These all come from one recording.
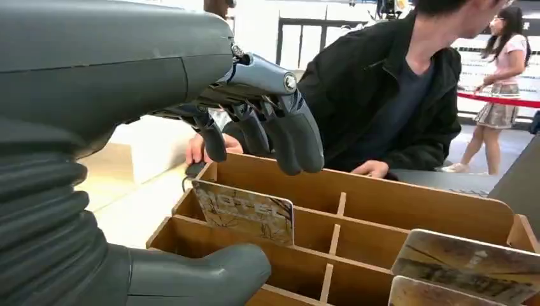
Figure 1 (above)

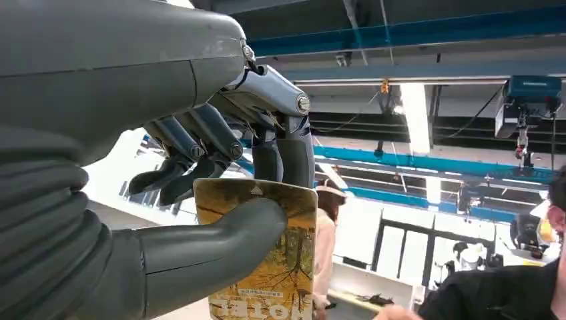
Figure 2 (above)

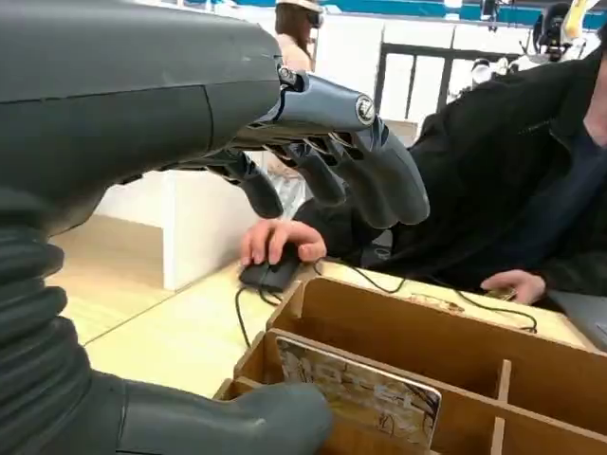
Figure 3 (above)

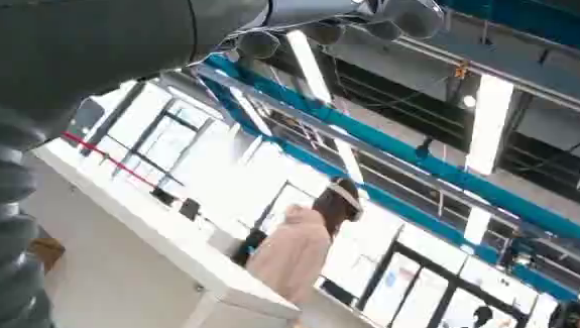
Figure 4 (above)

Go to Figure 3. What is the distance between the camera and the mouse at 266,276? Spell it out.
forty-nine centimetres

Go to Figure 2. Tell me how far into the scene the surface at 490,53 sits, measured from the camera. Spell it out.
two hundred forty-five centimetres

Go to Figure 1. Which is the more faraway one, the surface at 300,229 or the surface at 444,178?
the surface at 444,178

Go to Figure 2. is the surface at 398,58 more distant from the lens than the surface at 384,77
yes

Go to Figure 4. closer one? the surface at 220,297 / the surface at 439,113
the surface at 220,297

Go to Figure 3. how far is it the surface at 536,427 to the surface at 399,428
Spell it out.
five centimetres

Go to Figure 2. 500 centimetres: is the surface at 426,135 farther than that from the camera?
no

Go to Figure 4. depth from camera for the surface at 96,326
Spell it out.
sixty-three centimetres

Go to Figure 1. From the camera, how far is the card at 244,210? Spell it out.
fourteen centimetres

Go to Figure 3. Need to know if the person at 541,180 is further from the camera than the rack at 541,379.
yes

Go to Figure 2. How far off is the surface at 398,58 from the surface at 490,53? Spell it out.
seventy-five centimetres

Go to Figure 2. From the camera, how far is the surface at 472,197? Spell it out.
three hundred thirty-six centimetres

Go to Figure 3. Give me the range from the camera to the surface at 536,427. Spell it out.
thirteen centimetres

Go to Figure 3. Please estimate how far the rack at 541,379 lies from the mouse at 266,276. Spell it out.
thirty-six centimetres

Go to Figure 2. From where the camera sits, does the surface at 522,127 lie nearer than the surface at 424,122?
yes

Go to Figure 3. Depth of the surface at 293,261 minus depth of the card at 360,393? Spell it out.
thirty-nine centimetres

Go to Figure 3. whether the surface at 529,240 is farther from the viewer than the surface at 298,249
yes

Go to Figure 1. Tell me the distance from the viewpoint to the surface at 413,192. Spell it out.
seventeen centimetres

